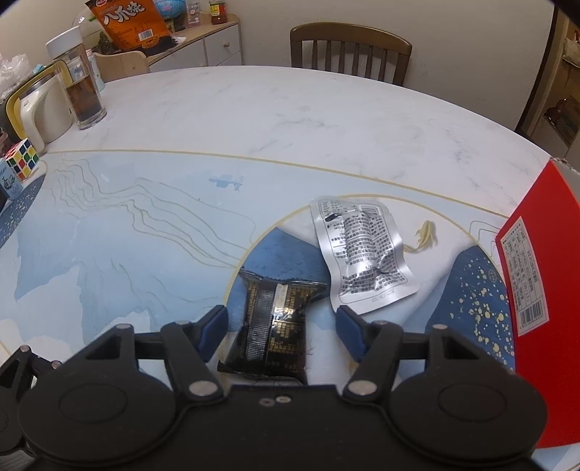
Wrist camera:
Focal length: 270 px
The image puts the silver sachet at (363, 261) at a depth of 7.2 in.
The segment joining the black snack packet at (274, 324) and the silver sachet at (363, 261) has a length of 3.1 in.
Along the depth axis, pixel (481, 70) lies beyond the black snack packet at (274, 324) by 21.0 in.
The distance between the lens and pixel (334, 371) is 6.1 in.
